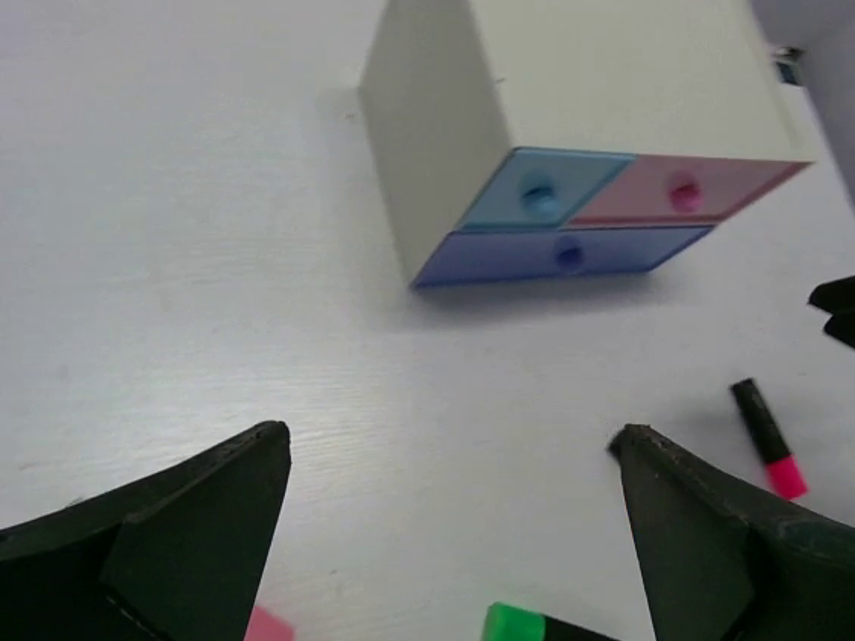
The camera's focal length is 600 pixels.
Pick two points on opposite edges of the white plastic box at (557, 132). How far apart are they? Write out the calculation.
Physical size ≈ 28.2 cm
Edge pixels: (372, 145), (791, 117)
Size in the image = √((791 - 372)² + (145 - 117)²) = 420 px
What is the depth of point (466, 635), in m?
0.358
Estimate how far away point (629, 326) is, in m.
0.489
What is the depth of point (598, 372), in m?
0.461
